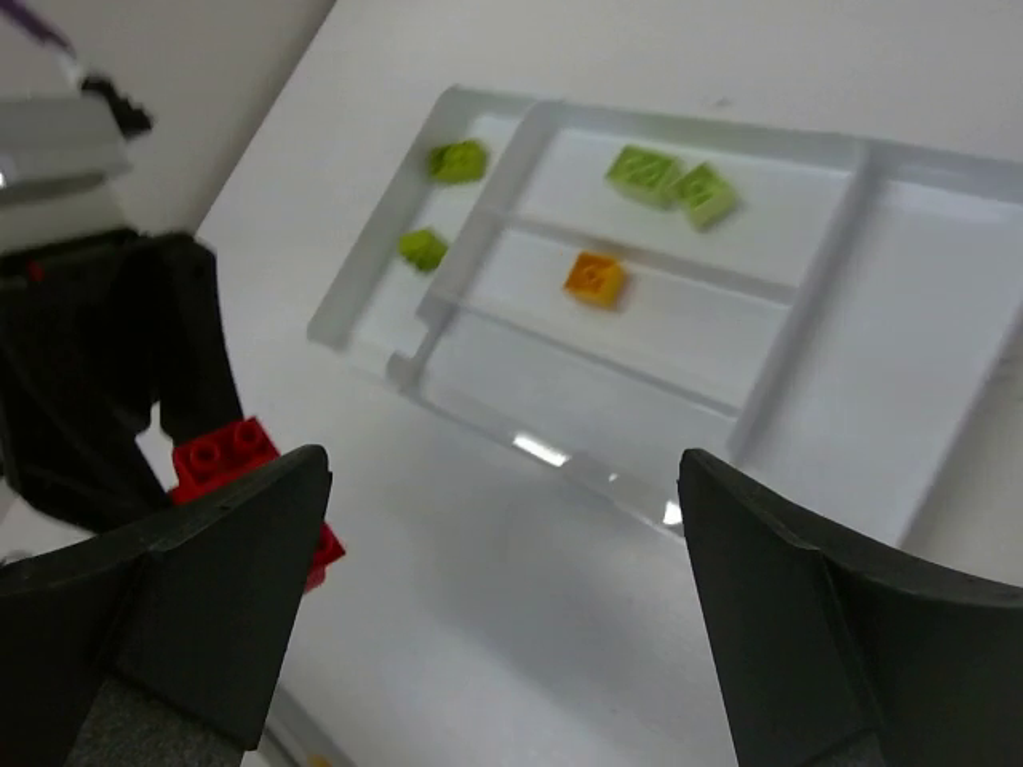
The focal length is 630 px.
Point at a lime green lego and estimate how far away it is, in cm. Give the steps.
Position in the image: (644, 174)
Edge pixels: (637, 200), (650, 150)
Size in pixels = √((650 − 637)² + (200 − 150)²) = 52 px
Actual size ≈ 3.7 cm
Distance from the camera = focal length × actual size ÷ size in pixels = 630 × 3.7 ÷ 52 = 44.8 cm
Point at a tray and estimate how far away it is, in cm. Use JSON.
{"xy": [816, 339], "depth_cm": 37.9}
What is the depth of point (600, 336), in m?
0.449
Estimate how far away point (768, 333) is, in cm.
39.4
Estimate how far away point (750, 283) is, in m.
0.402
